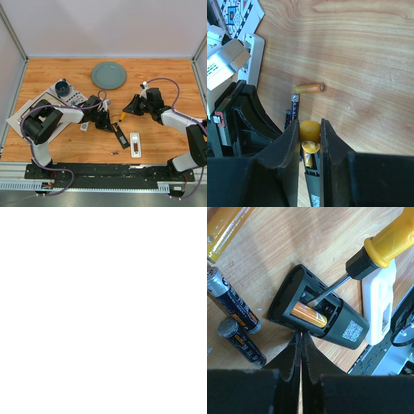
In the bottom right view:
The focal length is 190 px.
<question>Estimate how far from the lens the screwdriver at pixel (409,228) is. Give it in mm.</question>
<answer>Roughly 82 mm</answer>
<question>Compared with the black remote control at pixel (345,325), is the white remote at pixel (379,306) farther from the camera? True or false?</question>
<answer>True</answer>
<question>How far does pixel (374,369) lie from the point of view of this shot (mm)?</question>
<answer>Roughly 402 mm</answer>
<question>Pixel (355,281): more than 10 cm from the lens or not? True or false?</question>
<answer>True</answer>
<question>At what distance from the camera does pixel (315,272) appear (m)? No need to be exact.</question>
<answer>Roughly 0.14 m</answer>
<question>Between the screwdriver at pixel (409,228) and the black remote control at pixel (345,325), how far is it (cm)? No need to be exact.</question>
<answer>Roughly 10 cm</answer>
